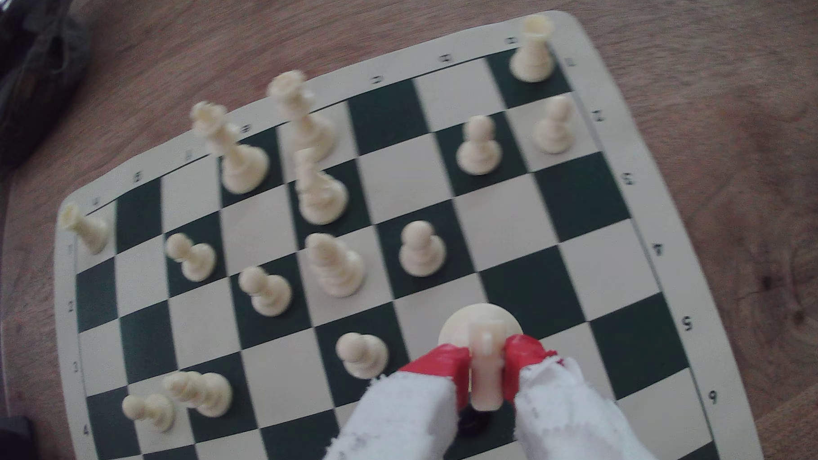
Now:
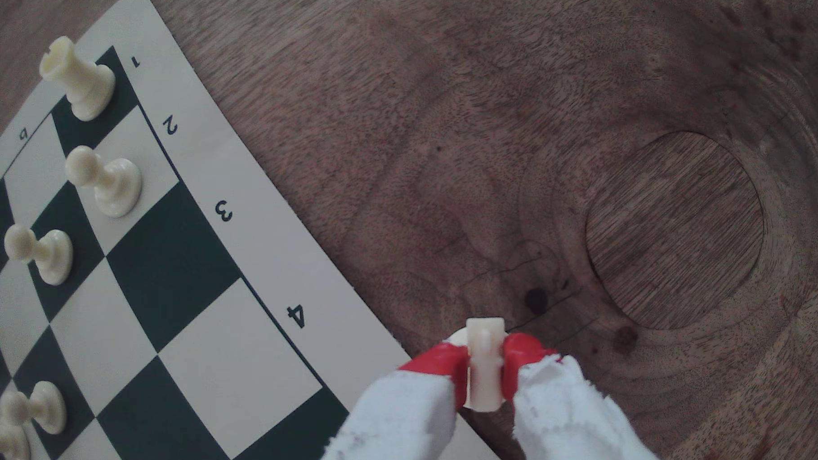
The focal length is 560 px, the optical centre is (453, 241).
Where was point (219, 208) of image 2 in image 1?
[624, 176]
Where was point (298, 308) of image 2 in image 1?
[659, 245]
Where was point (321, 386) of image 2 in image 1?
[658, 291]
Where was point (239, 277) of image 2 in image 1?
[628, 218]
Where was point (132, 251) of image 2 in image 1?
[555, 177]
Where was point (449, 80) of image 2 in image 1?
[750, 159]
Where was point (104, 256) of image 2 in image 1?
[529, 172]
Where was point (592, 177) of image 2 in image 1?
[801, 233]
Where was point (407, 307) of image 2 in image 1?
[713, 263]
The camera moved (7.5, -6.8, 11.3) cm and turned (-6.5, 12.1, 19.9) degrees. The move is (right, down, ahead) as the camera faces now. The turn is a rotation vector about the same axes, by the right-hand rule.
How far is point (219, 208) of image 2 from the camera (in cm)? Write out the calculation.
Same point in image 1: (624, 176)
Lens distortion: too large to triangulate
Estimated depth ~ 14.5 cm
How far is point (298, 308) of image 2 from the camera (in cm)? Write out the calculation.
Same point in image 1: (659, 245)
Lens distortion: too large to triangulate
Estimated depth ~ 14.0 cm
